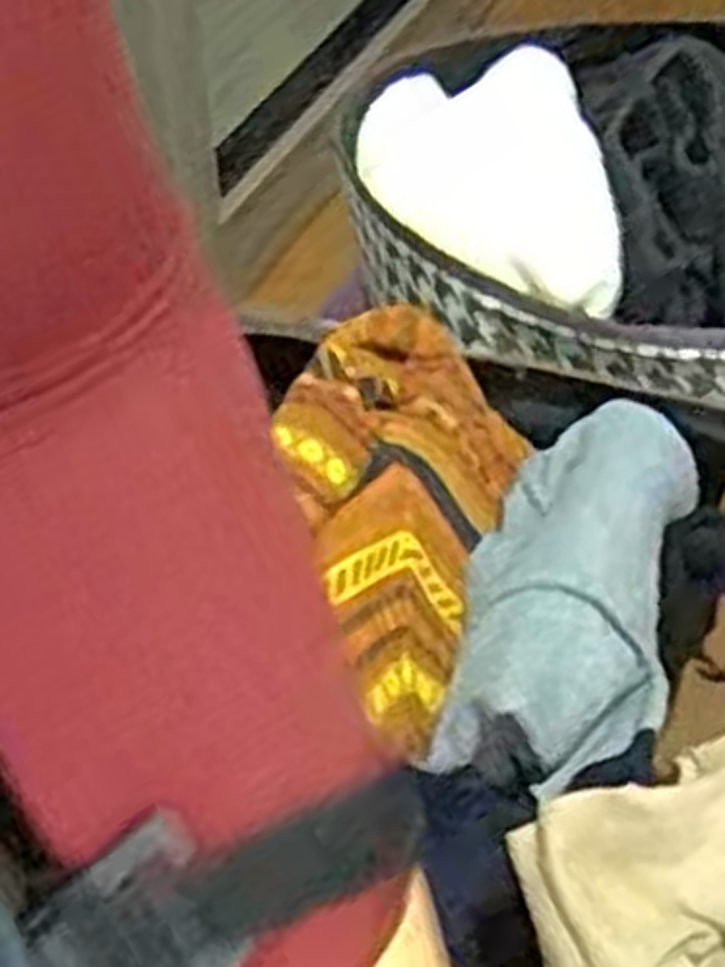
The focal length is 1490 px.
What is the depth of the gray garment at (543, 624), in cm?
61.9
